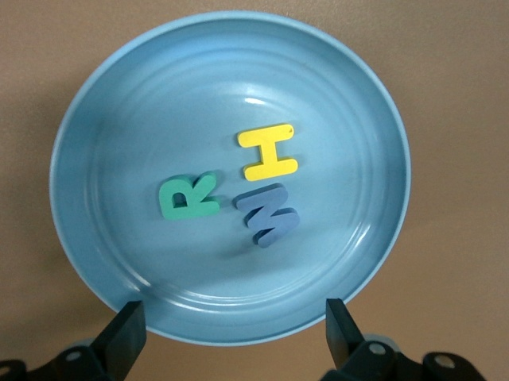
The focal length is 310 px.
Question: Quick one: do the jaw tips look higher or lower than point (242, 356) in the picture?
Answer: The jaw tips are higher in the picture.

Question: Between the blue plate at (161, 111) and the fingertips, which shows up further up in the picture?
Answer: In the picture, the blue plate at (161, 111) appears further up.

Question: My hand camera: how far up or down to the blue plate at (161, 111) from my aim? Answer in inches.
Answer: You need 4.0 in up.

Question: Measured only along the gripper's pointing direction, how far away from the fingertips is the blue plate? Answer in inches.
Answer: 0.6 in from the fingertips.

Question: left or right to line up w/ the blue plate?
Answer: Left!

